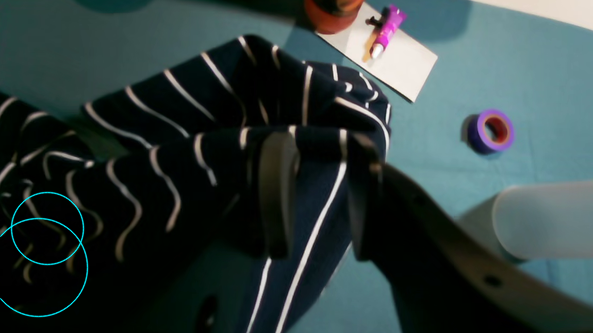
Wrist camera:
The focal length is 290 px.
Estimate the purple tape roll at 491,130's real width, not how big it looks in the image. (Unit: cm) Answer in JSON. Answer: {"estimate_cm": 6}
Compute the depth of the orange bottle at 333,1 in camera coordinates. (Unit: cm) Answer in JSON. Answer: {"estimate_cm": 28}
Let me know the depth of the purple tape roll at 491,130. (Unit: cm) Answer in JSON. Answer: {"estimate_cm": 35}
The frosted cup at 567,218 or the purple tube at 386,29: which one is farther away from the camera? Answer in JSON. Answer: {"estimate": "purple tube"}
